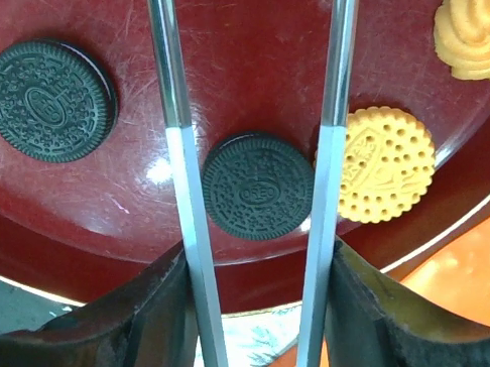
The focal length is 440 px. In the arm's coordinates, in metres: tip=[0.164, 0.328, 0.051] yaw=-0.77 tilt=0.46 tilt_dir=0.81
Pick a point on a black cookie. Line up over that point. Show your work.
Black cookie: at (257, 171)
Spot straight below the gripper: (261, 204)
Offset right in the picture ≈ -0.001 m
Offset up in the picture ≈ 0.013 m
Picture right, in the arm's axes = (cos(yaw), sin(yaw)) = (cos(-0.77), sin(-0.77)) = (0.718, -0.696)
Picture up, in the arm's axes = (-sin(yaw), cos(yaw)) = (0.696, 0.718)
Move = offset right × picture right + offset up × picture up = -0.001 × (0.718, -0.696) + 0.013 × (0.696, 0.718) = (0.008, 0.010) m
Goal = tip + move = (0.164, 0.328) + (0.008, 0.010) = (0.172, 0.338) m
Distance to move = √(0.008² + 0.010²) = 0.013 m
Already lined up (within 0.02 m)? 0.013 < 0.02, so yes
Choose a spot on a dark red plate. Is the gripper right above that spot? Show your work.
Dark red plate: at (62, 226)
Spot straight below the gripper: (261, 204)
Offset right in the picture ≈ -0.089 m
Offset up in the picture ≈ -0.016 m
Picture right, in the arm's axes = (cos(yaw), sin(yaw)) = (cos(-0.77), sin(-0.77)) = (0.718, -0.696)
Picture up, in the arm's axes = (-sin(yaw), cos(yaw)) = (0.696, 0.718)
Move = offset right × picture right + offset up × picture up = -0.089 × (0.718, -0.696) + (-0.016) × (0.696, 0.718) = (-0.075, 0.050) m
Goal = tip + move = (0.164, 0.328) + (-0.075, 0.050) = (0.089, 0.378) m
Distance to move = √((-0.075)² + 0.050²) = 0.090 m
Lined up (within 0.02 m)? 0.090 ≥ 0.02, so no
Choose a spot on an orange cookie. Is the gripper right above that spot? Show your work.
Orange cookie: at (388, 168)
Spot straight below the gripper: (261, 204)
Offset right in the picture ≈ 0.050 m
Offset up in the picture ≈ 0.013 m
Picture right, in the arm's axes = (cos(yaw), sin(yaw)) = (cos(-0.77), sin(-0.77)) = (0.718, -0.696)
Picture up, in the arm's axes = (-sin(yaw), cos(yaw)) = (0.696, 0.718)
Move = offset right × picture right + offset up × picture up = 0.050 × (0.718, -0.696) + 0.013 × (0.696, 0.718) = (0.045, -0.025) m
Goal = tip + move = (0.164, 0.328) + (0.045, -0.025) = (0.209, 0.303) m
Distance to move = √(0.045² + (-0.025)²) = 0.051 m
Lined up (within 0.02 m)? 0.051 ≥ 0.02, so no
